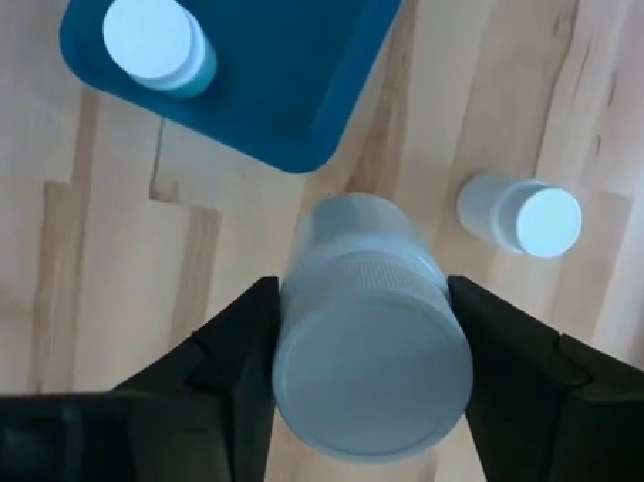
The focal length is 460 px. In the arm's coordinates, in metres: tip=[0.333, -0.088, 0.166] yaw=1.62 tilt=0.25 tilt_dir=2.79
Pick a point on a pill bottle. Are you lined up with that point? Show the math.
Pill bottle: at (366, 347)
Where the gripper would land: (371, 303)
Gap right in the image: about -0.007 m
Gap up in the image: about 0.002 m
Image right, in the arm's axes = (cos(yaw), sin(yaw)) = (cos(1.62), sin(1.62)) = (-0.049, 0.999)
Image up, in the arm's axes = (-sin(yaw), cos(yaw)) = (-0.999, -0.049)
Move = gap right * image right + gap up * image up = -0.007 * (-0.049, 0.999) + 0.002 * (-0.999, -0.049) = (-0.002, -0.007) m
Goal = tip + move = (0.333, -0.088) + (-0.002, -0.007) = (0.331, -0.095) m
Length of the move = sqrt((-0.002)^2 + (-0.007)^2) = 0.007 m
Lined up (within 0.02 m)? 0.007 < 0.02, so yes
